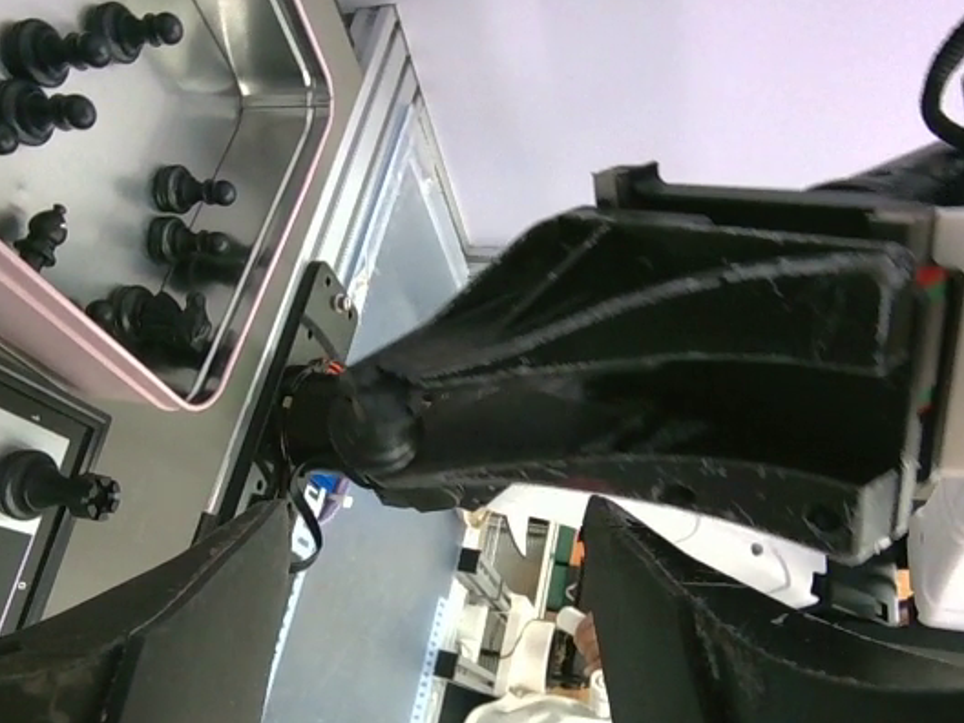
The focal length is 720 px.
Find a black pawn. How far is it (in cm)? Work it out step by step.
Location: (37, 53)
Opposite edges: (45, 86), (59, 33)
Size in pixels = sqrt((59 - 45)^2 + (86 - 33)^2) = 55 px
Physical size ≈ 1.8 cm
Distance = focal length * physical size / size in pixels = 720 * 1.8 / 55 = 23.6 cm
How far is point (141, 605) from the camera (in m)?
0.090
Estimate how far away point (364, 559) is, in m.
0.592
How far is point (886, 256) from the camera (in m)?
0.128
